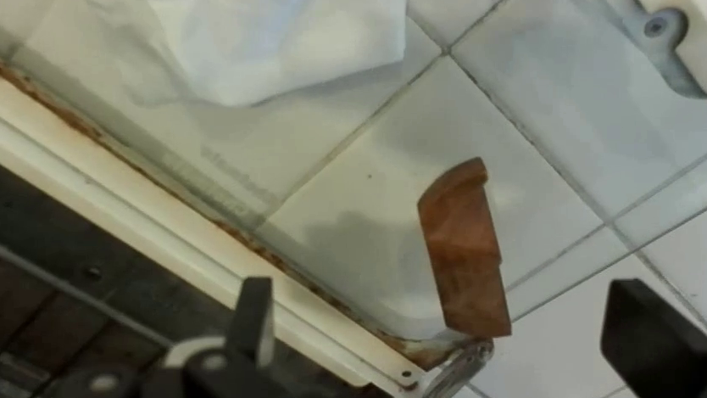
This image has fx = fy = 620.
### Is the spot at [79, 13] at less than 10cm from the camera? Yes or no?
No

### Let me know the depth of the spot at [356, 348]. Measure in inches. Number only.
10.6

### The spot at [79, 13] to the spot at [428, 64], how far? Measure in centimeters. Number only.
12.3

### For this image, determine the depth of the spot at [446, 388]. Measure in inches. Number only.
10.6

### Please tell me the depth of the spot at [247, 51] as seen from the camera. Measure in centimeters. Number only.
21.1

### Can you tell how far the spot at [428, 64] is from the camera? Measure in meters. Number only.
0.231

